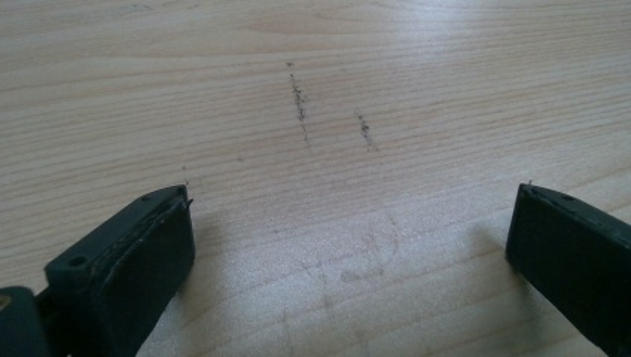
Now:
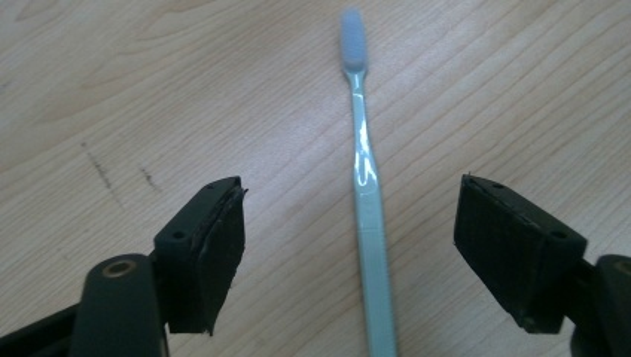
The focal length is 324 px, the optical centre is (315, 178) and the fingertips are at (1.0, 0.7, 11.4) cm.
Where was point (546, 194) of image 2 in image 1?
out of view
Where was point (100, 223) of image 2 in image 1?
[265, 158]
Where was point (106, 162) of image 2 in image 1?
[311, 92]
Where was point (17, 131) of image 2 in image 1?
[214, 27]
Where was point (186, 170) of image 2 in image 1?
[427, 138]
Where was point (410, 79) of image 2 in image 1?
out of view
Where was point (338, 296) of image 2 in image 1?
out of view
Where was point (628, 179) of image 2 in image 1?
out of view
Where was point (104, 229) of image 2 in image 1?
[269, 168]
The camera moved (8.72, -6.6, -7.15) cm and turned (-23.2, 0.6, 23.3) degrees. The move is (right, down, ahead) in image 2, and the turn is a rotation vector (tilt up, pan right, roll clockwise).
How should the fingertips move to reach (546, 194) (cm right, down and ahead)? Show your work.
Match in image 1: out of view, so can't triangulate
Depth: about 15.0 cm
Right of the camera = (x - centre x) * depth / focal length = (546 - 315) * 15.0 / 324 = 10.7 cm
Down from the camera = (y - centre y) * depth / focal length = (194 - 178) * 15.0 / 324 = 0.7 cm
From the fingertips = (right, down, depth) - fingertips = (10.7, 0.7, 15.0) - (1.0, 0.7, 11.4) = (9.7, 0.0, 3.6) cm
Between the fingers? no
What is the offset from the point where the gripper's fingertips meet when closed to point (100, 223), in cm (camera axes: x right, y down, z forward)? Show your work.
Match in image 1: (265, 158)
Lens distortion: small
Without the rotation = (265, 158) rotated by (23.2, -0.6, -23.3) degrees = (224, 45)
Shift in y = 45 - 223 = -178 px
Pixels from centre = 45 - 178 = -133 px
Depth = (focal length * move down - pixels from centre * move ahead) / shift = (324 * (-6.6) - (-133) * (-7.15)) / (-178) = (-2138.4 - 950.95) / (-178) = -3089.35 / (-178) = 17.4 cm
Right of the camera: about -11.7 cm
Down from the camera: about 2.5 cm
From the fingertips = (right, down, depth) - fingertips = (-11.7, 2.5, 17.4) - (1.0, 0.7, 11.4) = (-12.7, 1.8, 6.0) cm
Between the fingers? no
